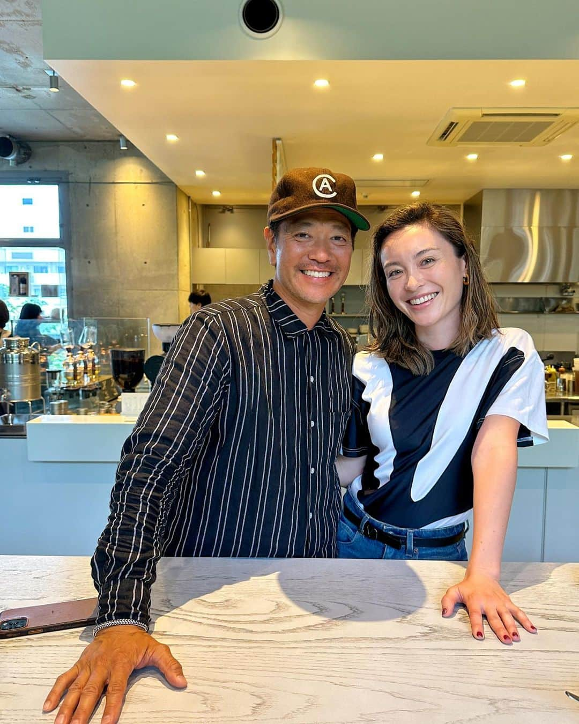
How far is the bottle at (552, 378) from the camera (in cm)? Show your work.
Endpoints: (551, 364), (551, 396)
True size ≈ 29.1 cm
Size in the image = 396 − 364 = 32 px
Focal length ≈ 530 px
Distance = focal length × true size ÷ size in the image = 530 × 29.1 ÷ 32 = 482.0 cm
